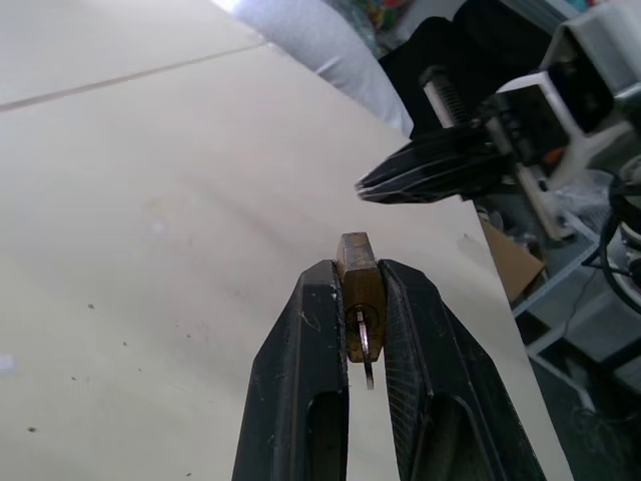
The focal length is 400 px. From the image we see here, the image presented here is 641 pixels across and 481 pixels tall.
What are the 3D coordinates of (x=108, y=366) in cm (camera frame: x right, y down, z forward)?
(-7.6, 4.5, 14.1)

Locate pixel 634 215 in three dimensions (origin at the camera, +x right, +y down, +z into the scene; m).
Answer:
(0.183, -0.015, 0.228)

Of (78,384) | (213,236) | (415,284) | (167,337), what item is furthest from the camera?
(213,236)

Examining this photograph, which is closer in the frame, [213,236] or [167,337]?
[167,337]

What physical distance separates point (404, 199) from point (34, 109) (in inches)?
8.23

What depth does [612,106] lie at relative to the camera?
0.152 metres

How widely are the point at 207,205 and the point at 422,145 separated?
0.128m

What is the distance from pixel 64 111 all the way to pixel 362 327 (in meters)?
0.235

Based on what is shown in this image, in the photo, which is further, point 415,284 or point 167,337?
point 167,337

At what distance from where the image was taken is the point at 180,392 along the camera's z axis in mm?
148

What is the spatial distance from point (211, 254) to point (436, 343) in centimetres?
16.5

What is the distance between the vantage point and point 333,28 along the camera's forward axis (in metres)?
0.742

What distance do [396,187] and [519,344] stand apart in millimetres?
235

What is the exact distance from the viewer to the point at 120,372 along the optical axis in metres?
0.142

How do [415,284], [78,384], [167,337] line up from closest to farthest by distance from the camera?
[415,284], [78,384], [167,337]

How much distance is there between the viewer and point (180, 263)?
196mm

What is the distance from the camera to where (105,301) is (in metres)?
0.160

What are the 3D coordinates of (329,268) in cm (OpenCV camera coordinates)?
(0.2, 0.6, 9.2)

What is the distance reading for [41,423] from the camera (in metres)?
0.118

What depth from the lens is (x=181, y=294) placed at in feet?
0.601

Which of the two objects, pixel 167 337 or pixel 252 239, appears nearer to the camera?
pixel 167 337

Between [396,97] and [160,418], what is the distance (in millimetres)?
871

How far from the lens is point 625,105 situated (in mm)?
150
